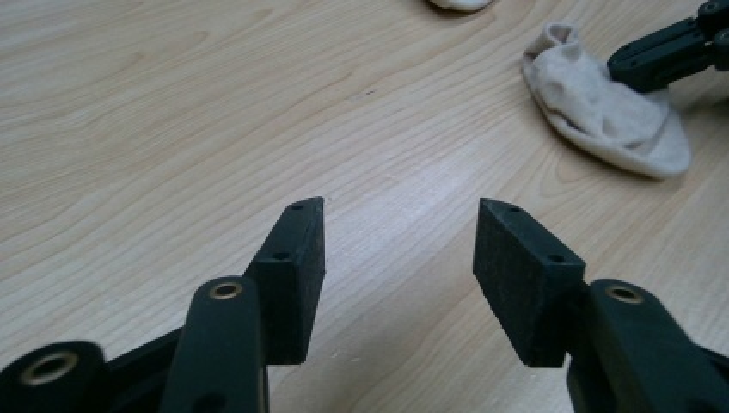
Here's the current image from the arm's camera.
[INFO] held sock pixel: (592, 112)
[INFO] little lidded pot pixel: not in the image
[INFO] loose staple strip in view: no
